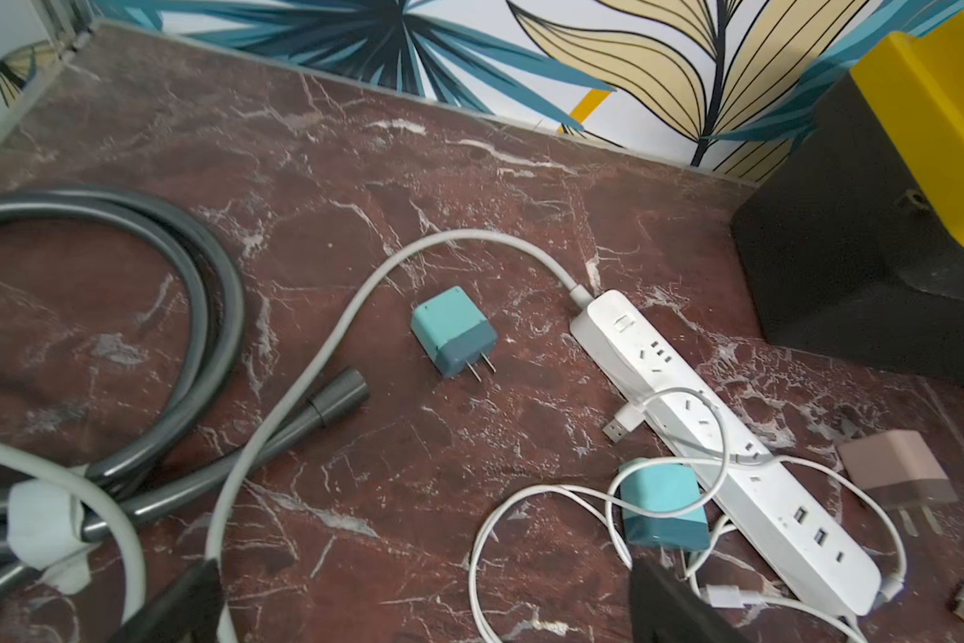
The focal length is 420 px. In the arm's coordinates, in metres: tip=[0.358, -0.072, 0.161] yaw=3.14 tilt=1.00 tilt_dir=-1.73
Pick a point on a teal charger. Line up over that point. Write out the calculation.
Teal charger: pixel (660, 489)
Spot straight below the gripper: (355, 584)
Error right in the image ≈ 0.173 m
Error up in the image ≈ 0.045 m
Image right, in the arm's axes = (cos(yaw), sin(yaw)) = (cos(3.14), sin(3.14)) = (-1.000, 0.002)
Image up, in the arm's axes = (-sin(yaw), cos(yaw)) = (-0.002, -1.000)
Move = error right × image right + error up × image up = 0.173 × (-1.000, 0.002) + 0.045 × (-0.002, -1.000) = (-0.173, -0.045) m
Target = tip + move = (0.358, -0.072) + (-0.173, -0.045) = (0.185, -0.117) m
Length of the move = √((-0.173)² + (-0.045)²) = 0.179 m
Lined up to begin with (within 0.02 m)? 0.179 ≥ 0.02, so no
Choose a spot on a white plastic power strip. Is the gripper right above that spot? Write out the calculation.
White plastic power strip: pixel (825, 566)
Spot straight below the gripper: (355, 584)
Error right in the image ≈ 0.267 m
Error up in the image ≈ 0.006 m
Image right, in the arm's axes = (cos(yaw), sin(yaw)) = (cos(3.14), sin(3.14)) = (-1.000, 0.002)
Image up, in the arm's axes = (-sin(yaw), cos(yaw)) = (-0.002, -1.000)
Move = error right × image right + error up × image up = 0.267 × (-1.000, 0.002) + 0.006 × (-0.002, -1.000) = (-0.267, -0.005) m
Target = tip + move = (0.358, -0.072) + (-0.267, -0.005) = (0.091, -0.077) m
Length of the move = √((-0.267)² + (-0.005)²) = 0.267 m
Lined up (within 0.02 m)? 0.267 ≥ 0.02, so no
